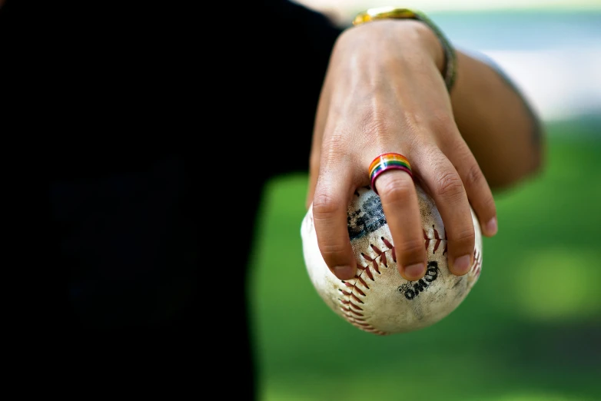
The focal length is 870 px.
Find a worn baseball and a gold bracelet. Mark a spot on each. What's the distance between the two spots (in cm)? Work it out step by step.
Worn baseball: at (382, 274), depth ≈ 38.2 cm
Gold bracelet: at (424, 19), depth ≈ 42.3 cm
Difference across the image ≈ 12.3 cm
Depth difference = 42.3 - 38.2 = 4.1 cm
Distance = √(difference across the image² + depth difference²) = √(12.3² + 4.1²) = 13.0 cm
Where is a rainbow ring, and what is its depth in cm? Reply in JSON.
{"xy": [388, 165], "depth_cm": 34.6}
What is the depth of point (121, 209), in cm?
53.8
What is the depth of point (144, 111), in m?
0.54
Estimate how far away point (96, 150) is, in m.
0.54
